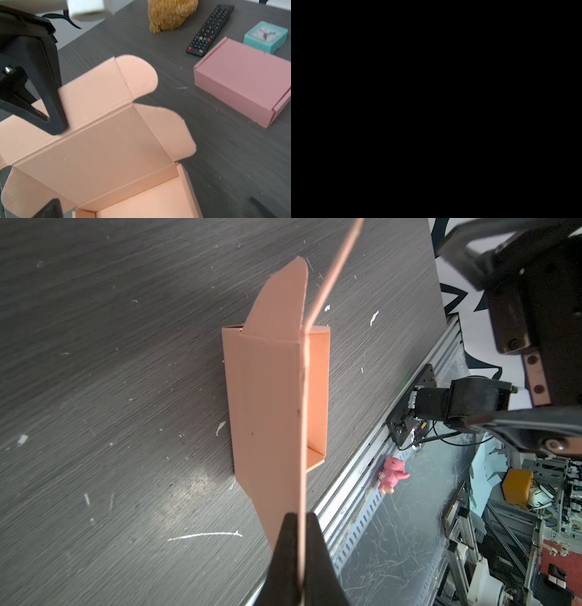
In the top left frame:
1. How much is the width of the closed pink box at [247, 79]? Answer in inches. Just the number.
4.3
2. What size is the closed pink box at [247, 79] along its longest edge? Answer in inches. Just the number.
6.2
